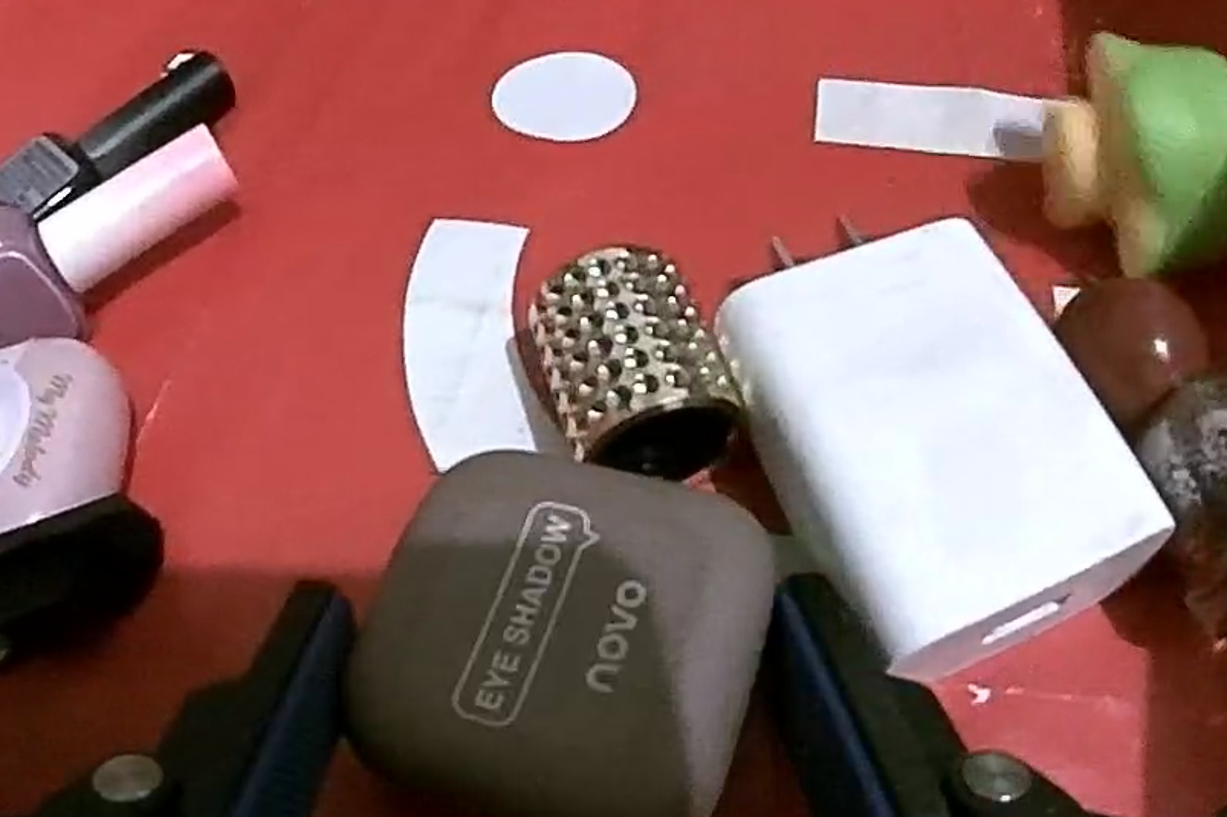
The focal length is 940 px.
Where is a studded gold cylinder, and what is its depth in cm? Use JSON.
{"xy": [642, 393], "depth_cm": 12.4}
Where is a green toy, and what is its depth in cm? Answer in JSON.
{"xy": [1168, 151], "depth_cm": 12.8}
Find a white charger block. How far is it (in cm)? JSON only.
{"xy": [938, 455], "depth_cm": 11.0}
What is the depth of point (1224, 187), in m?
0.13
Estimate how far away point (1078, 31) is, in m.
0.19
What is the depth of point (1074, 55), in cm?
18.7
